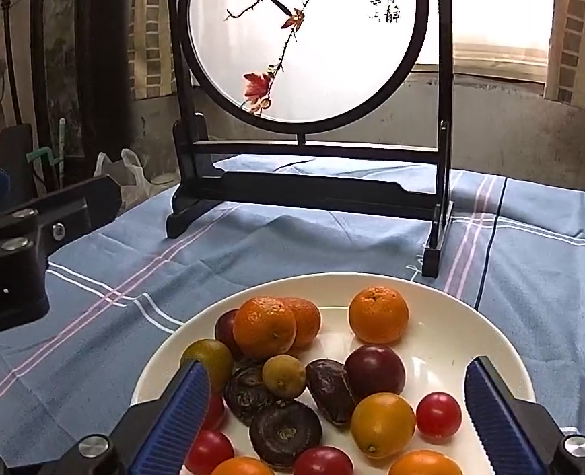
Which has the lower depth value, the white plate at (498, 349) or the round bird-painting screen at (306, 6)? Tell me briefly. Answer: The white plate is in front.
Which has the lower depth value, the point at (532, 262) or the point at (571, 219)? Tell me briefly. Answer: The point at (532, 262) is in front.
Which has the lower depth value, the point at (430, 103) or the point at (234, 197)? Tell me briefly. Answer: The point at (234, 197) is in front.
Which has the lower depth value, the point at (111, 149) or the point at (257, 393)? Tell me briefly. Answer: The point at (257, 393) is in front.
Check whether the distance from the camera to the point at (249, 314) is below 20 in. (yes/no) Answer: Yes
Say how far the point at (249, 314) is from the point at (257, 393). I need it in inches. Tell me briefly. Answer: The distance is about 2.1 in.
